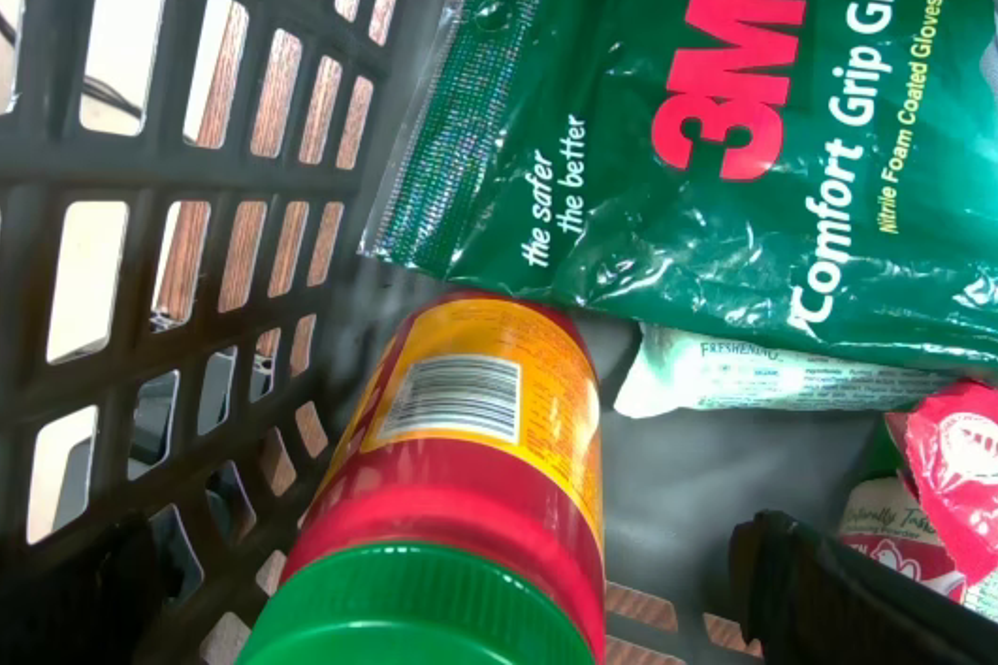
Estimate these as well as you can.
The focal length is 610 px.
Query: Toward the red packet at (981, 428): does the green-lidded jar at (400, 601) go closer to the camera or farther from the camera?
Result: farther
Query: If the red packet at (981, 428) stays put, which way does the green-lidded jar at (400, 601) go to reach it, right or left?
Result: right
